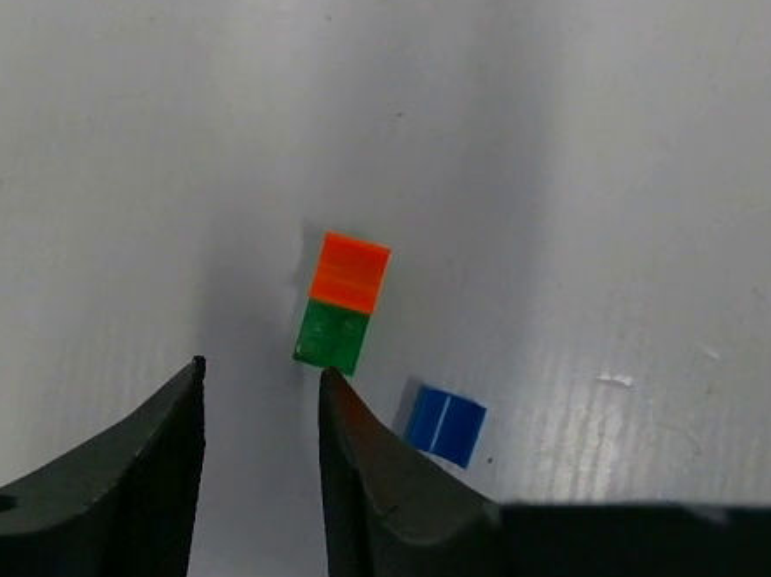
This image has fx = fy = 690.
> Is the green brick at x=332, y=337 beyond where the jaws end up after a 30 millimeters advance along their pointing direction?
No.
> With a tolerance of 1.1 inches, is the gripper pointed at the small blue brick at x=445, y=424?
No.
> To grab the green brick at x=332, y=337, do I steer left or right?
Hmm, right.
